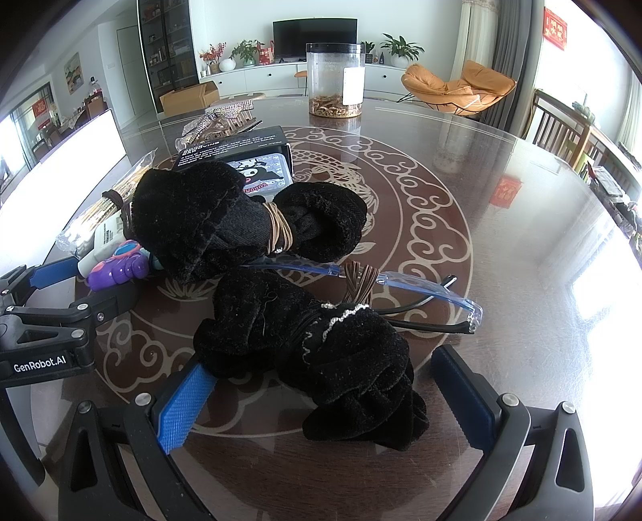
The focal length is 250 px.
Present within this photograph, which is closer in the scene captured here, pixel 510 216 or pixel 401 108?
pixel 510 216

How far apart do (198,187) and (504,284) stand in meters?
0.18

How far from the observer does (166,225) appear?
74 mm

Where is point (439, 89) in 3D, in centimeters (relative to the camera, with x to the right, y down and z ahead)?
(89.4, -146.4, 136.8)

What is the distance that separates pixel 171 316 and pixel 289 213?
0.303 ft

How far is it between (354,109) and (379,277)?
299 millimetres

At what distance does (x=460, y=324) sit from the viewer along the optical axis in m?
0.12

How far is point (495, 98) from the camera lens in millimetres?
1213

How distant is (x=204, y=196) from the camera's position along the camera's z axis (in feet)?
0.25

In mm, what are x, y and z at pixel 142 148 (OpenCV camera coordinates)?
(-333, -235, 313)

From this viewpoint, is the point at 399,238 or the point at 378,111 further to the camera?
the point at 378,111

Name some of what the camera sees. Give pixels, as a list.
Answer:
- round glass-topped table [502, 224]

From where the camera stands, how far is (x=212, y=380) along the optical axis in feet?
0.32

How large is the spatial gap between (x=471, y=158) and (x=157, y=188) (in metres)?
0.33

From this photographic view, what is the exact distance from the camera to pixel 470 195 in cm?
19.7

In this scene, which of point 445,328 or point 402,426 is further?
point 445,328

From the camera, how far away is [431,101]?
1.32 meters

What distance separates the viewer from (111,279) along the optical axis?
0.11 metres
